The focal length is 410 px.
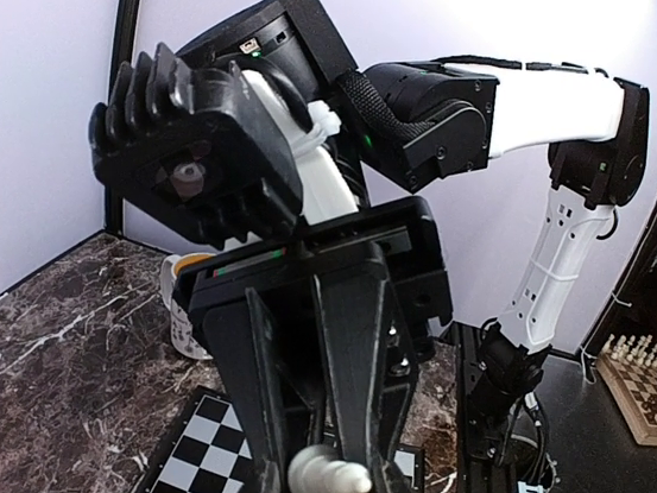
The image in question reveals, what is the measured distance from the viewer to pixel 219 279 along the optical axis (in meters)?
0.140

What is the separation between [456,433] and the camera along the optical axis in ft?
1.601

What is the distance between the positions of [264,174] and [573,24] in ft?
2.150

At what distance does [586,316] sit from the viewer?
0.678m

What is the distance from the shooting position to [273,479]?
82 mm

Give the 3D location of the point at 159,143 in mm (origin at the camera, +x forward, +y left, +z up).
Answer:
(72, 32, 20)

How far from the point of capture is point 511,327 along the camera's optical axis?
0.448 metres

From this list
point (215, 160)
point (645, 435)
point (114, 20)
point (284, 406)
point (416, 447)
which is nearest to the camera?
point (215, 160)

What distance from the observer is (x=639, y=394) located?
0.570 m

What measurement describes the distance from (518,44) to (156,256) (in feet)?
2.345

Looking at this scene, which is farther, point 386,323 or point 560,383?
point 560,383

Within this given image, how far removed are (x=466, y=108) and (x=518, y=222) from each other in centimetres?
52.2

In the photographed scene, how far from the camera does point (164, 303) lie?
597 mm

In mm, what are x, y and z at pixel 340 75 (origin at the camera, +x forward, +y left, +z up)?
(184, -6, 82)

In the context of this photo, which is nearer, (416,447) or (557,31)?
(416,447)

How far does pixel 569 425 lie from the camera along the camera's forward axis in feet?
1.712

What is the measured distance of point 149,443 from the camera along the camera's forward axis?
377mm

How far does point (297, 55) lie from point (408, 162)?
72mm

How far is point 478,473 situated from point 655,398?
0.461 metres

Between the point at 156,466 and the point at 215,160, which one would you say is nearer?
the point at 215,160

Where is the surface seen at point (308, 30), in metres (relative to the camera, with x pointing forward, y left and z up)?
(0.168, 0.009, 0.098)

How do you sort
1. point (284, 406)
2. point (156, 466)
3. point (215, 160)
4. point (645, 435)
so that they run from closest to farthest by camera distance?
point (215, 160), point (284, 406), point (156, 466), point (645, 435)

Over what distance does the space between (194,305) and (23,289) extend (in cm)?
59.4
